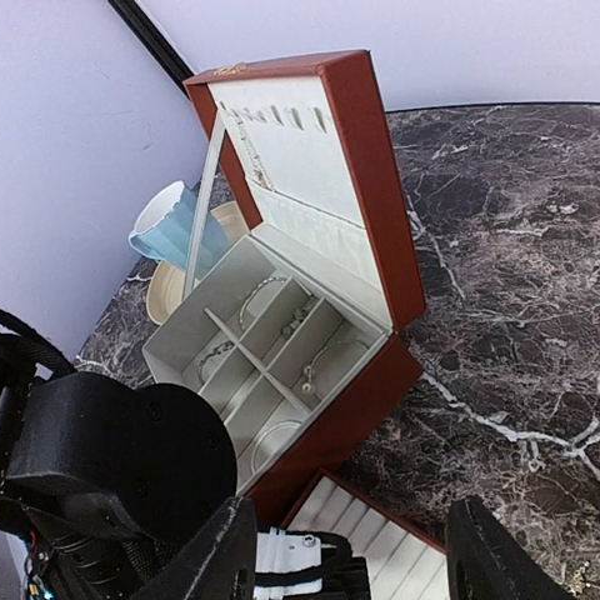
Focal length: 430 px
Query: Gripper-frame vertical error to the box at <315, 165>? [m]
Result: up 0.050 m
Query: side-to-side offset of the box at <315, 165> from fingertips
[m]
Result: left 0.024 m
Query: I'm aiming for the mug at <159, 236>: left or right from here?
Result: left
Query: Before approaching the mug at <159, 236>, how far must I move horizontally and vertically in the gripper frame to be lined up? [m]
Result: left 0.214 m, then down 0.040 m
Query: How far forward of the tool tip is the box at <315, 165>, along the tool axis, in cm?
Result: 22.3 cm
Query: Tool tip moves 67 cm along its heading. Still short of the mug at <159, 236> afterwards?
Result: no
